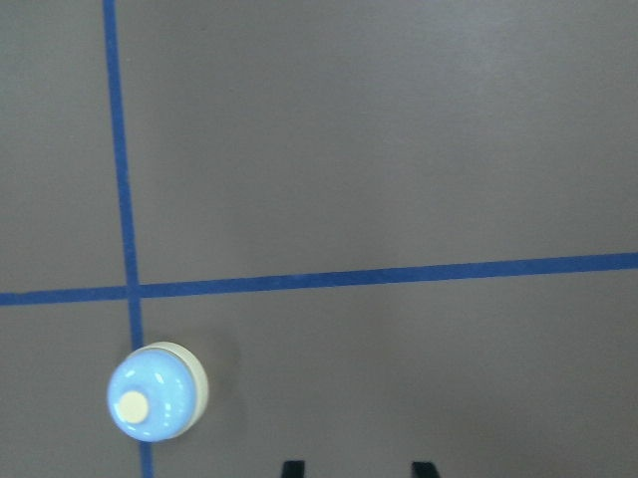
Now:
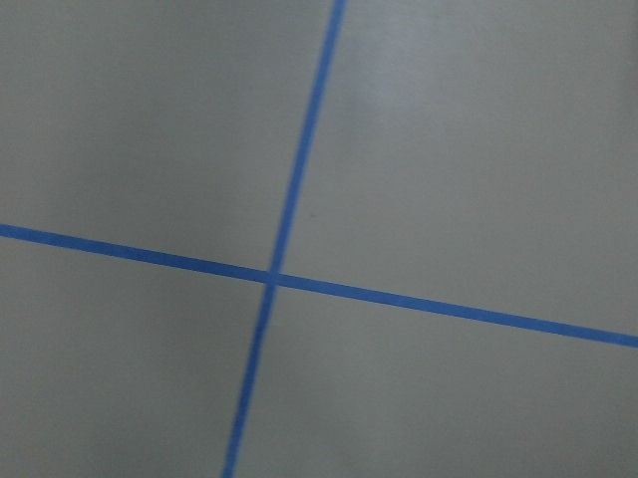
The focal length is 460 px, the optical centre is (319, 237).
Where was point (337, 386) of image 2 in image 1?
out of view
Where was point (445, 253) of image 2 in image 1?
out of view
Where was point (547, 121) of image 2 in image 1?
out of view
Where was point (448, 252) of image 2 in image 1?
out of view
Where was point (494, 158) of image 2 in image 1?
out of view
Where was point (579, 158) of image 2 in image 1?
out of view
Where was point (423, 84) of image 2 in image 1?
out of view
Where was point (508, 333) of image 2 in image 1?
out of view
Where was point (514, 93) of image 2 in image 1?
out of view
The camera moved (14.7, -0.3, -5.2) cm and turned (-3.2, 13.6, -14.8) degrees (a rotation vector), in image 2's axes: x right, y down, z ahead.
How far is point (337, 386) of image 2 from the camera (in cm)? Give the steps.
In image 1: out of view, so can't triangulate
Depth ~ 38.1 cm
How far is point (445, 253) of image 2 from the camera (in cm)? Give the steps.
In image 1: out of view, so can't triangulate
Depth ~ 38.4 cm
